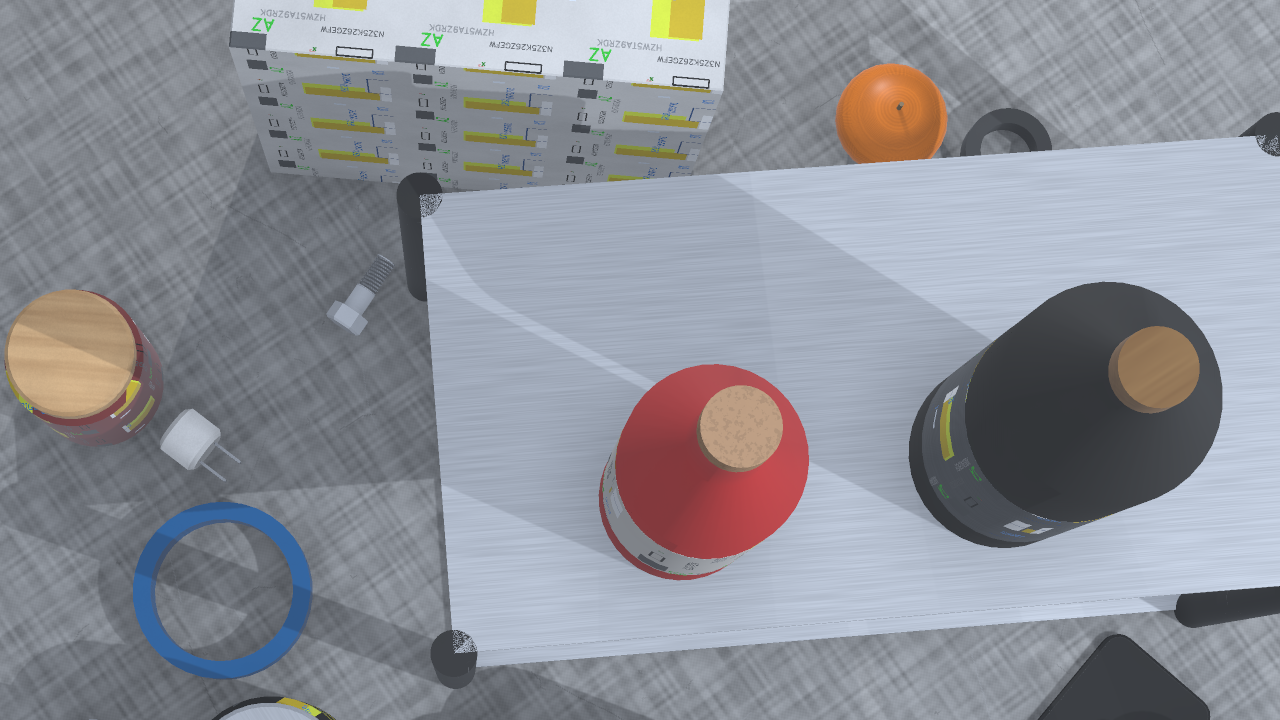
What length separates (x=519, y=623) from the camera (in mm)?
1338

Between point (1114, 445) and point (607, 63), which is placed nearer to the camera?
point (1114, 445)

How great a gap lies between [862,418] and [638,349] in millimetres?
109

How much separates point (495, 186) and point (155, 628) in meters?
0.303

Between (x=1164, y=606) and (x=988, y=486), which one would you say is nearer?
(x=988, y=486)

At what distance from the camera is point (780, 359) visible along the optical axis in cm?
136.2

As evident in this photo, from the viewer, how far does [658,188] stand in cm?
136.9

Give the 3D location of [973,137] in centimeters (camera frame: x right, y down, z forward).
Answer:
(18.6, -12.4, 162.6)

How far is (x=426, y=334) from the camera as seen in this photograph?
1612 millimetres

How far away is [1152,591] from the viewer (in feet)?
4.455

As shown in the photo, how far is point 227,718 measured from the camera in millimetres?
1459

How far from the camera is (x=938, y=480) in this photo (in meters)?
1.297

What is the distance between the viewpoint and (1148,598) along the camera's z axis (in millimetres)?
1611

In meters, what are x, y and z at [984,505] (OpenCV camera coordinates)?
(0.147, 0.062, 1.247)

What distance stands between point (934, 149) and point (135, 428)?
46.1 centimetres

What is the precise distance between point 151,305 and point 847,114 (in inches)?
15.61

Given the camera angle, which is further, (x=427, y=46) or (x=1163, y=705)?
(x=1163, y=705)
